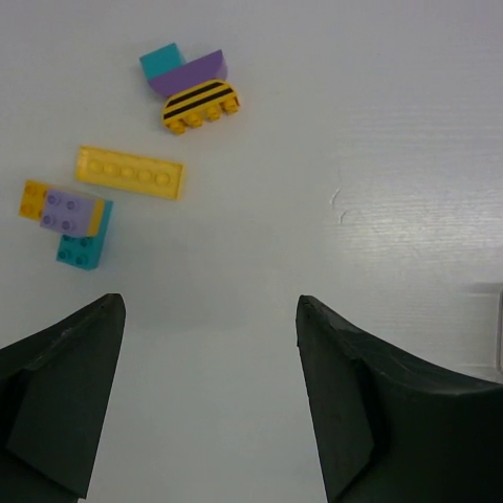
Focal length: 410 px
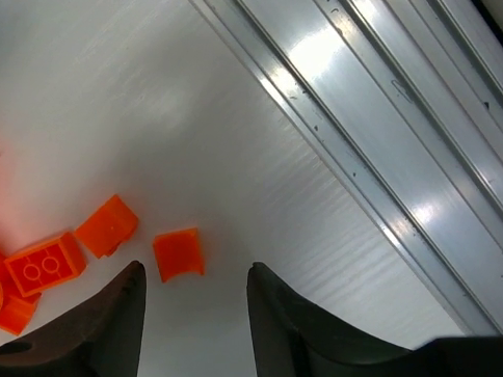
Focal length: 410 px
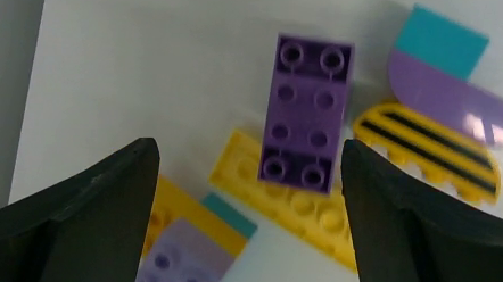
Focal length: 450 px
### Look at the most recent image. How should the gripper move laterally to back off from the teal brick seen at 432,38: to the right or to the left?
Left.

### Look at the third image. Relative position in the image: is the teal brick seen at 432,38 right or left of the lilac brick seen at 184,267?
Right.

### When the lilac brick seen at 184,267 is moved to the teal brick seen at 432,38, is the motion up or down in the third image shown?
Up.

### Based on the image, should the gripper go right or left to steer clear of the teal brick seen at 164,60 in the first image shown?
Right.

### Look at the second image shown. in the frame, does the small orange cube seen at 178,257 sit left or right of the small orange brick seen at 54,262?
Right.

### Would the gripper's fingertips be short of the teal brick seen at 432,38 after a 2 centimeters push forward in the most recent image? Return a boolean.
True

